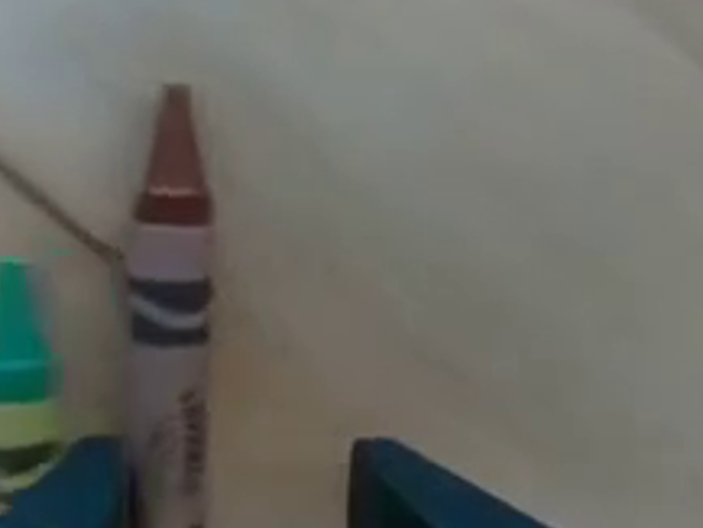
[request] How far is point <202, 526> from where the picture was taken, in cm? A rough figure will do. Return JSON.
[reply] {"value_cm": 11}
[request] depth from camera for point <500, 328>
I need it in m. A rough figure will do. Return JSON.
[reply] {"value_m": 0.11}
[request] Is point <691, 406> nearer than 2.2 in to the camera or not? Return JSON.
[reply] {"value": false}
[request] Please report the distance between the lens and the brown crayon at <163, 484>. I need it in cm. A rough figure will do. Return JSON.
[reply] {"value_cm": 10}
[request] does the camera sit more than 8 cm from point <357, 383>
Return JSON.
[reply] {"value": true}
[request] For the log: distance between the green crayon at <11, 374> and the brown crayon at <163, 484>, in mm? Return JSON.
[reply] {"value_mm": 19}
